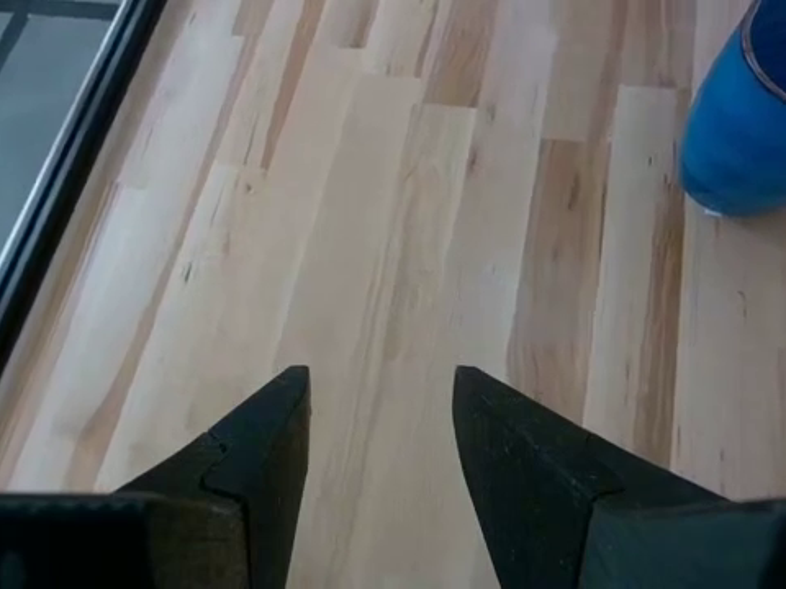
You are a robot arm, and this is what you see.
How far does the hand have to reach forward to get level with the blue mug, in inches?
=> around 6.0in
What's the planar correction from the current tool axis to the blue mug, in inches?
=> right: 7.3in, then up: 1.6in
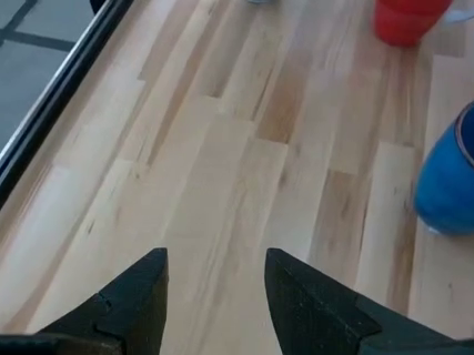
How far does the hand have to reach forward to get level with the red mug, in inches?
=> around 14.3in
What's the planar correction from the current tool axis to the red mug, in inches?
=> right: 8.9in, then up: 4.1in
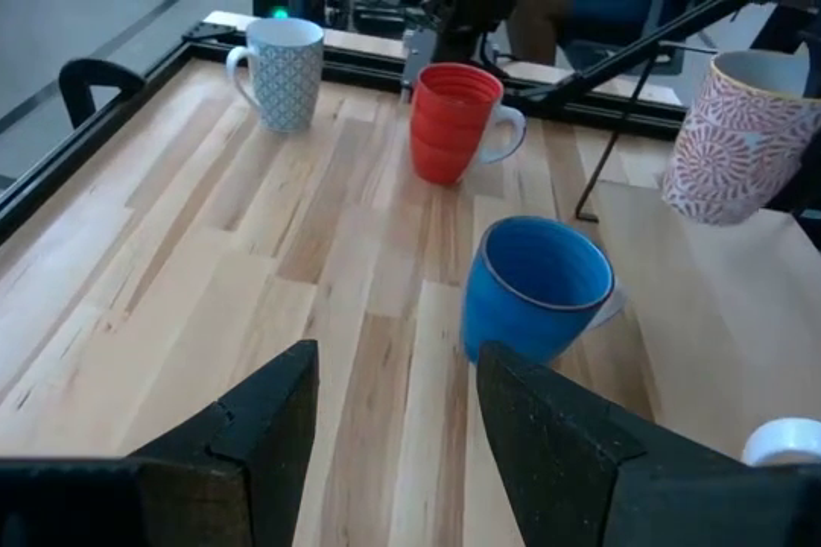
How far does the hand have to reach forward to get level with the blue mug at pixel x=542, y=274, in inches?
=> around 9.9in
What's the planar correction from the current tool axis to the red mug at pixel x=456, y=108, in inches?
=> right: 3.1in, then up: 1.9in
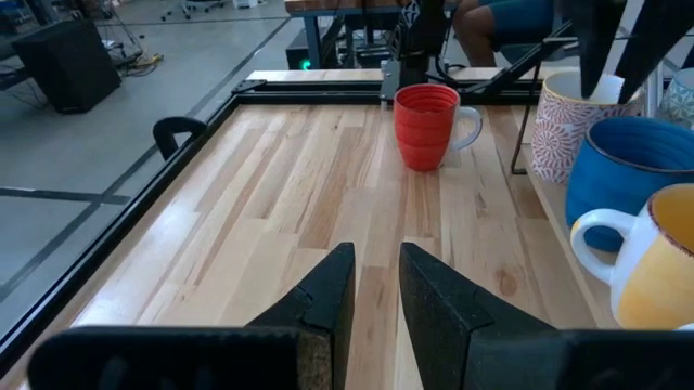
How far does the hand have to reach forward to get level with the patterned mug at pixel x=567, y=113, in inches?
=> around 10.4in
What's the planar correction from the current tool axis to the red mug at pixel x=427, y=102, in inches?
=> right: 3.8in, then up: 0.5in
